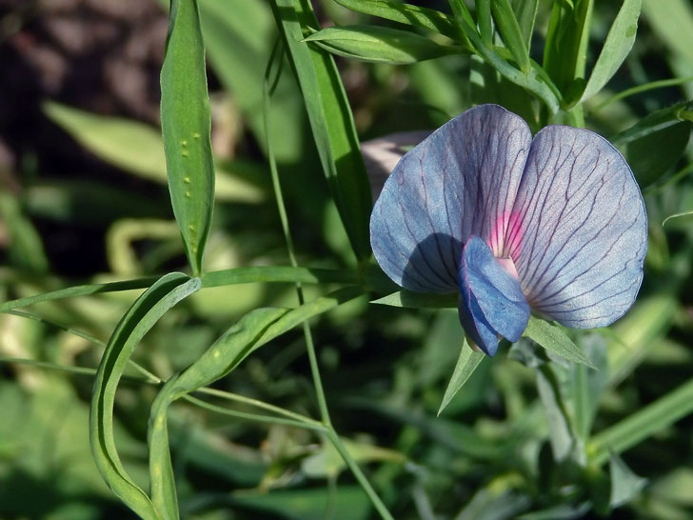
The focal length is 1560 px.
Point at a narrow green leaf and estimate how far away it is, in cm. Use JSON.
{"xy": [183, 73], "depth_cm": 14.1}
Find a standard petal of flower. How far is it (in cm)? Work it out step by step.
Position in the image: (579, 229)
Endpoints: (570, 129), (586, 328)
Apparent size = √((586 − 570)² + (328 − 129)²) = 200 px
Actual size ≈ 1.7 cm
Depth = focal length × actual size / apparent size = 1560 × 1.7 / 200 = 13.3 cm
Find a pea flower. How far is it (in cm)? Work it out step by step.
Position in the image: (514, 223)
Endpoints: (377, 200), (644, 249)
Apparent size = √((644 − 377)² + (249 − 200)²) = 271 px
Actual size ≈ 2.3 cm
Depth = focal length × actual size / apparent size = 1560 × 2.3 / 271 = 13.2 cm
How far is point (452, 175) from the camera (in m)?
0.132
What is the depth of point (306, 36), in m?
0.146
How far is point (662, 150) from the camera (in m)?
0.147
